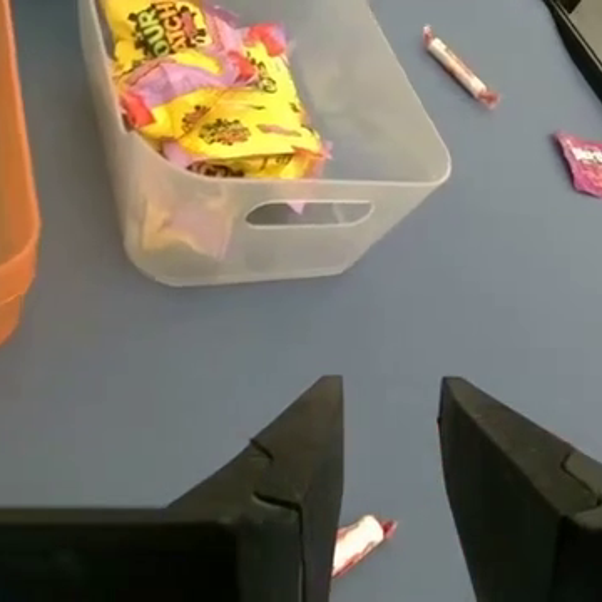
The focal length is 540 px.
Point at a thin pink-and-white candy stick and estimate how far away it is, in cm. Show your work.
Location: (437, 49)
Opposite edges: (424, 34), (493, 104)
Apparent size = √((493 − 424)² + (104 − 34)²) = 98 px
Real size ≈ 8.5 cm
Distance from the camera = focal length × real size / apparent size = 540 × 8.5 / 98 = 46.8 cm
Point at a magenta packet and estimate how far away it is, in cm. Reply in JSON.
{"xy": [601, 168], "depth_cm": 48.3}
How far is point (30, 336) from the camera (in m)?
0.208
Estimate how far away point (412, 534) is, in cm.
23.3
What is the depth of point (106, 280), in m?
0.234
